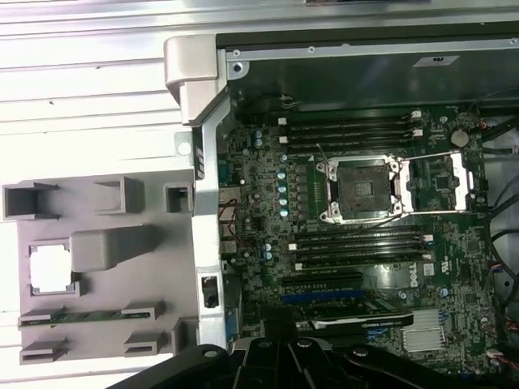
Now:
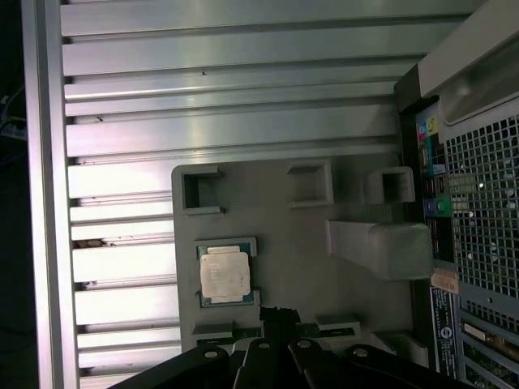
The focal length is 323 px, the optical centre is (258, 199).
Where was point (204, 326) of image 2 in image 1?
[36, 310]
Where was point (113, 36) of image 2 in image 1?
out of view
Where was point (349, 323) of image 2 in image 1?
[146, 309]
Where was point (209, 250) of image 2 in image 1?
[39, 248]
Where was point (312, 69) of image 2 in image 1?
[139, 99]
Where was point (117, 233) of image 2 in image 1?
out of view
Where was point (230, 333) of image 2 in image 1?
[49, 316]
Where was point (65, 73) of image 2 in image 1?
out of view
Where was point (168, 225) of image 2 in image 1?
[16, 228]
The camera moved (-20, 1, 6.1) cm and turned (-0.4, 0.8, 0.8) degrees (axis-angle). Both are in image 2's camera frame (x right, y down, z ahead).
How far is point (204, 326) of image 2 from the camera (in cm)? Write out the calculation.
Same point in image 1: (36, 310)
Lens distortion: small
With the camera's turn undone = (36, 310) rotated by (0.4, -0.8, -0.8) degrees = (31, 312)
Disparity in x = 31 - 204 = -173 px
Pixels from centre = 31 - 258 = -227 px
Depth = (focal length · move right - pixels from centre · move ahead) / disparity = (323 · (-20) - (-227) · 6.1) / (-173) = (-6460 - (-1384.7)) / (-173) = -5075.3 / (-173) = 29.3 cm
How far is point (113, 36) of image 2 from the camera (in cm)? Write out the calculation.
Same point in image 1: out of view, so can't triangulate
Depth by eye ≈ 31.3 cm
